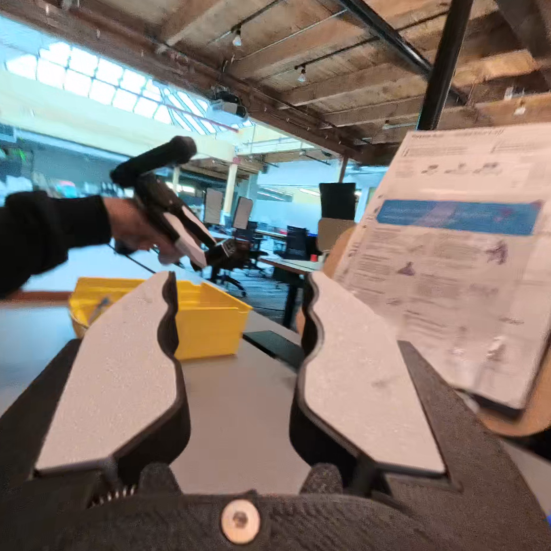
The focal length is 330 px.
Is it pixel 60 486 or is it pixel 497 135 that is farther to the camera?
pixel 497 135

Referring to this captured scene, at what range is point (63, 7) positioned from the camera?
4086 mm

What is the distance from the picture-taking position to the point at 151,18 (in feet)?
14.932

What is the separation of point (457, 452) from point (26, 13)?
594.3cm

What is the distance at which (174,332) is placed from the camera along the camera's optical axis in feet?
0.333

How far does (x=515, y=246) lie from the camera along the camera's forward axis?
18.29 inches

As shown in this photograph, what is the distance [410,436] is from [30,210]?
464 mm

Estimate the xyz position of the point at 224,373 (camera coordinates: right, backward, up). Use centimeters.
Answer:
(-9.3, -54.9, -17.4)

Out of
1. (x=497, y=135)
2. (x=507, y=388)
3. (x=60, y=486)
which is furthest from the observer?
(x=497, y=135)

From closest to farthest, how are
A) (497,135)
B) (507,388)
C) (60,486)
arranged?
(60,486)
(507,388)
(497,135)

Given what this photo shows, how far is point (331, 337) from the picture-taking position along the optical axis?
9.4 cm

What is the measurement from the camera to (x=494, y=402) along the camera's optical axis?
15.24 inches

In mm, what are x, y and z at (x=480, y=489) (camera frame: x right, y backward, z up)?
(36, -60, -39)

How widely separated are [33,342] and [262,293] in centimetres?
425.6

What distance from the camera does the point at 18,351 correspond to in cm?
47.3

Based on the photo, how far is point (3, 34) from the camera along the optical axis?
4.368 metres

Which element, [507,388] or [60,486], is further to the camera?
[507,388]

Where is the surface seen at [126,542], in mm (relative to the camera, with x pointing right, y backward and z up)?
(-22, -43, -39)

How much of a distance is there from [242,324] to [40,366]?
34.0 cm

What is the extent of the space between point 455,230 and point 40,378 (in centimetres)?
55.1

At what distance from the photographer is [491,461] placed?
6.5 centimetres
